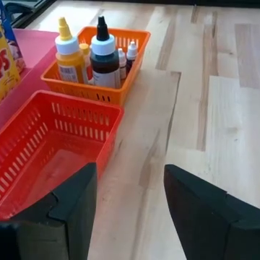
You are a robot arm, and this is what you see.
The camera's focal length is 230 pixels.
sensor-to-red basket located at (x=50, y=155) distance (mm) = 279
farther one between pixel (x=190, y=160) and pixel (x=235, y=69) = pixel (x=235, y=69)
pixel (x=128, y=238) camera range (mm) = 218
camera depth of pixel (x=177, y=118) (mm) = 323
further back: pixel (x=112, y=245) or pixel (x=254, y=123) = pixel (x=254, y=123)
